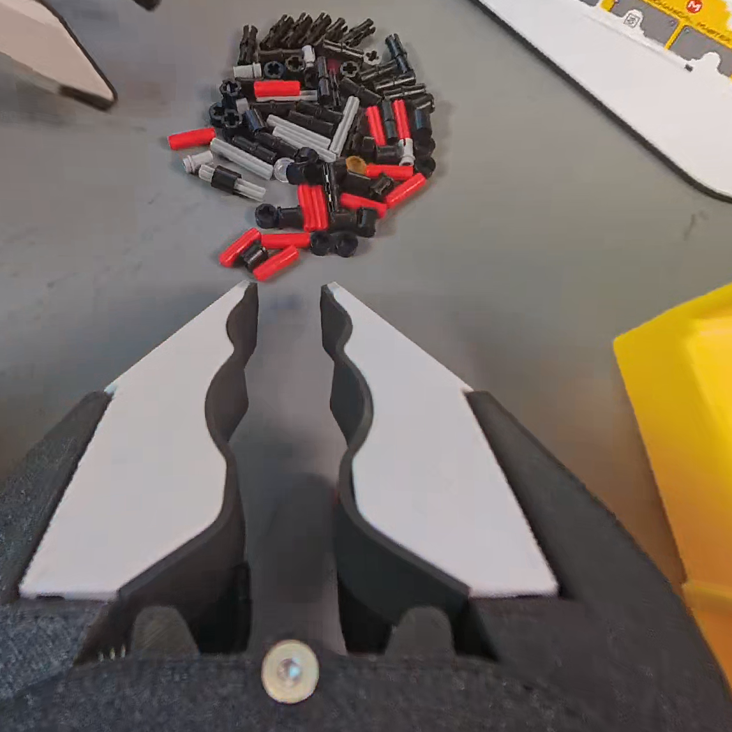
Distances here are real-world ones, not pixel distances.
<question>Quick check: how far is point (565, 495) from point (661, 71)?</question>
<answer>About 192 mm</answer>
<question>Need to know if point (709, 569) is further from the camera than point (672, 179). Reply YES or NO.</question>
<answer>NO</answer>
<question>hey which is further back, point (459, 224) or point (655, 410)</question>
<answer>Point (459, 224)</answer>
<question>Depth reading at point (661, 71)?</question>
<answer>About 201 mm</answer>
